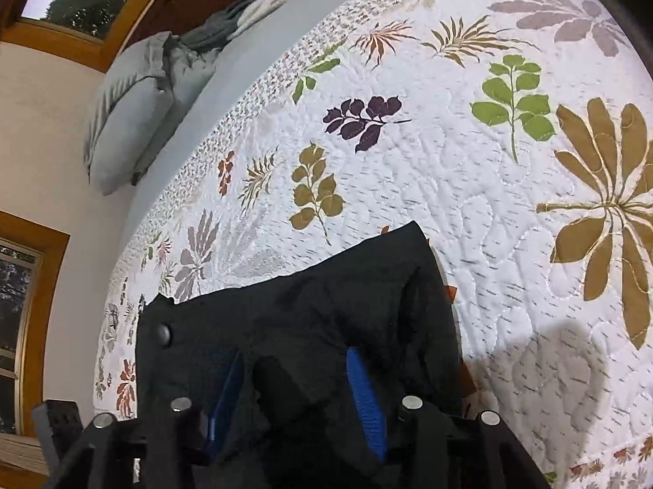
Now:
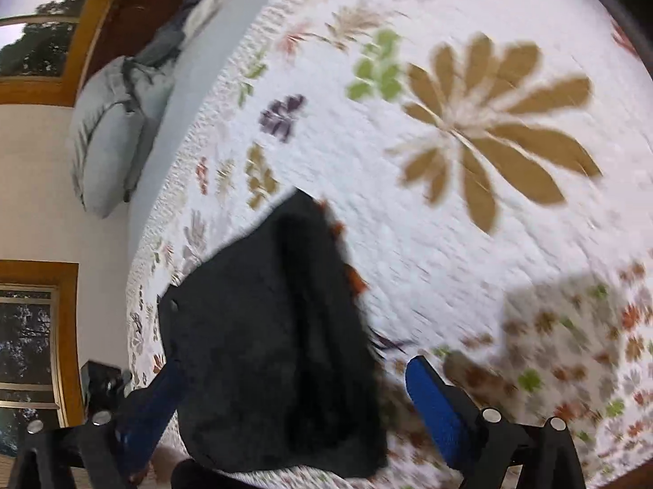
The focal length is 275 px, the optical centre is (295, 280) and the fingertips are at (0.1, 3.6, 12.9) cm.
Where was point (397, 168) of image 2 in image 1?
[547, 231]
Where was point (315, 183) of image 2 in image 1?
[406, 215]
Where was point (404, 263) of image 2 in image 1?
[537, 366]
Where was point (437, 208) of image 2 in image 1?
[591, 303]
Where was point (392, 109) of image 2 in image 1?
[537, 147]
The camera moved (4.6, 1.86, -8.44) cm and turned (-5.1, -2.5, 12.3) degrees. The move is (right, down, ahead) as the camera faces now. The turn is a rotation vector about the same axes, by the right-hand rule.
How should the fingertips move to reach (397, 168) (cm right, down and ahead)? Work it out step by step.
Same point in image 1: (547, 231)
Lens distortion: too large to triangulate
Estimated depth: about 16.2 cm
Right of the camera: about 6.7 cm
Down from the camera: about -7.4 cm
From the fingertips = (right, down, depth) - fingertips = (6.7, -7.4, 16.2) - (0.1, 3.6, 12.9) = (6.6, -11.0, 3.3) cm
Between the fingers? no
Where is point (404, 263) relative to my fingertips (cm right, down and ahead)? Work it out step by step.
Same point in image 1: (537, 366)
Lens distortion: too large to triangulate
Estimated depth: about 16.1 cm
Right of the camera: about 6.7 cm
Down from the camera: about -1.0 cm
From the fingertips = (right, down, depth) - fingertips = (6.7, -1.0, 16.1) - (0.1, 3.6, 12.9) = (6.6, -4.6, 3.2) cm
Between the fingers? no
